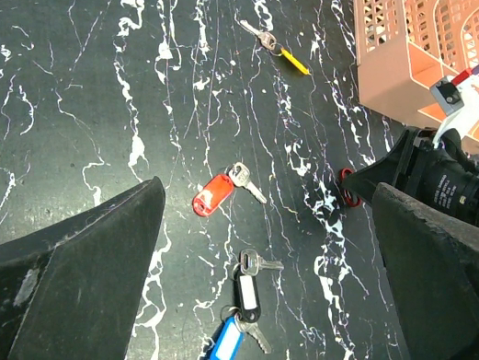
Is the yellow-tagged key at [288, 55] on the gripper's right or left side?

Right.

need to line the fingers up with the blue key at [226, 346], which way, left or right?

Left.

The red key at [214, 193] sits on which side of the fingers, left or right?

Left.

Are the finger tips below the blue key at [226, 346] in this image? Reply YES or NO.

NO.

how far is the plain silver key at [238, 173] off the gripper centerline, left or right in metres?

0.031 m left.

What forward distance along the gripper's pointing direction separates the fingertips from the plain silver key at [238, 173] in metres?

0.132 m.

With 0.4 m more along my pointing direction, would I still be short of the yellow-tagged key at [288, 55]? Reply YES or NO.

NO.

